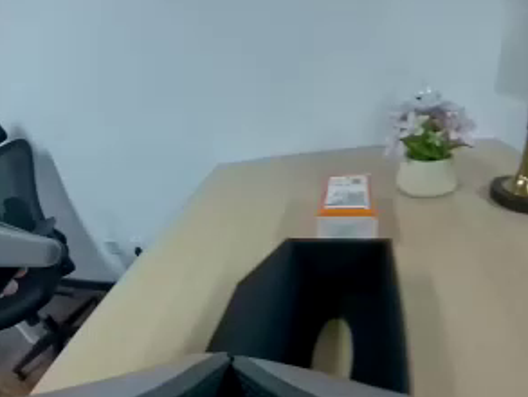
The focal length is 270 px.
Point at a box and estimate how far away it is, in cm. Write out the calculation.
Pixel: (346, 215)
Endpoints: (319, 206), (372, 206)
Size in the image = 372 - 319 = 53 px
Real size ≈ 7.7 cm
Depth = focal length * real size / size in the image = 270 * 7.7 / 53 = 39.2 cm
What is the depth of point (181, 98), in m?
0.858
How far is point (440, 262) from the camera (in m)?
0.345
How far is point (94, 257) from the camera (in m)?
1.371
